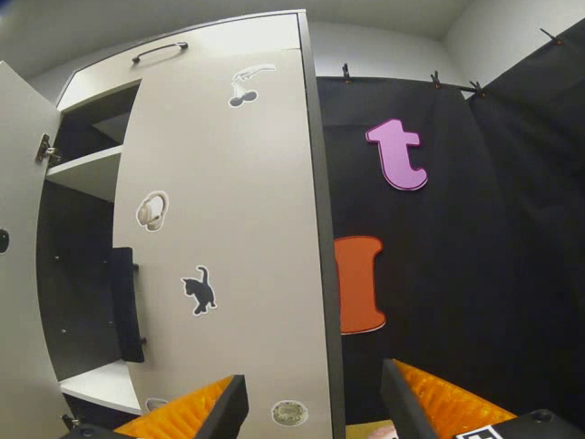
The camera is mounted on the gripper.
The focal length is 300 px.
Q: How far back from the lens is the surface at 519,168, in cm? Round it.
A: That's 74 cm.
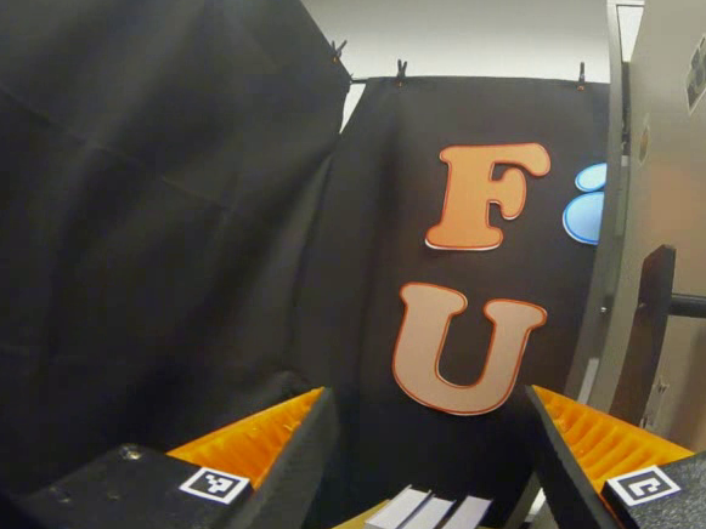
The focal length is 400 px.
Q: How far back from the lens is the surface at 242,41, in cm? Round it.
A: That's 61 cm.
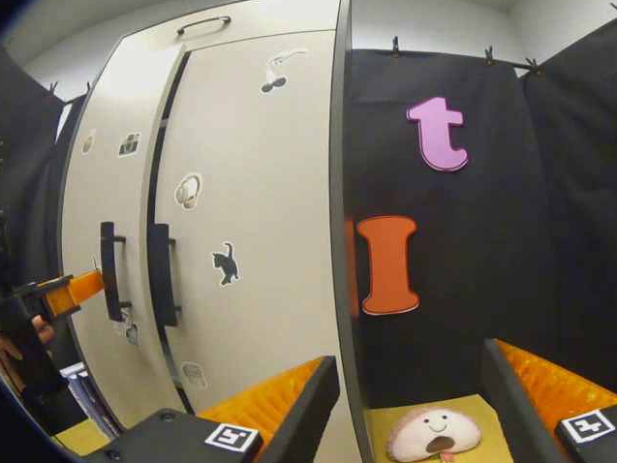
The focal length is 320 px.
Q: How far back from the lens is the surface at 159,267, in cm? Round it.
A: That's 35 cm.
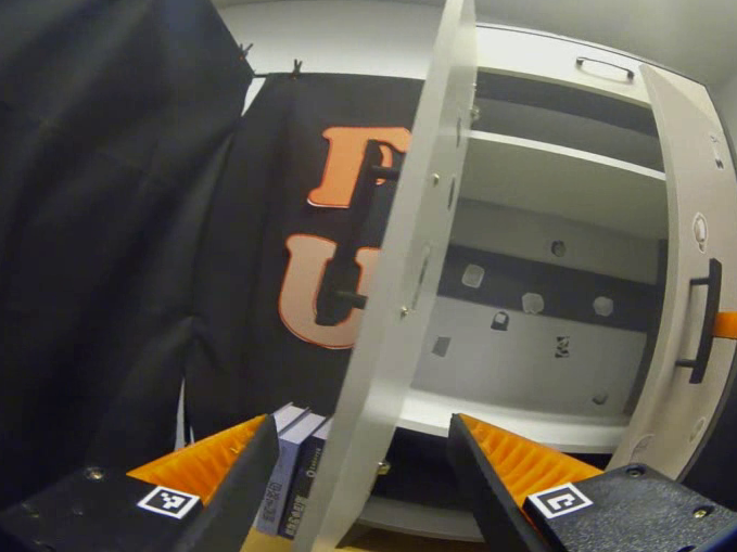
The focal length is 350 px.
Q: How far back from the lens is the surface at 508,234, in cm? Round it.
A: That's 66 cm.
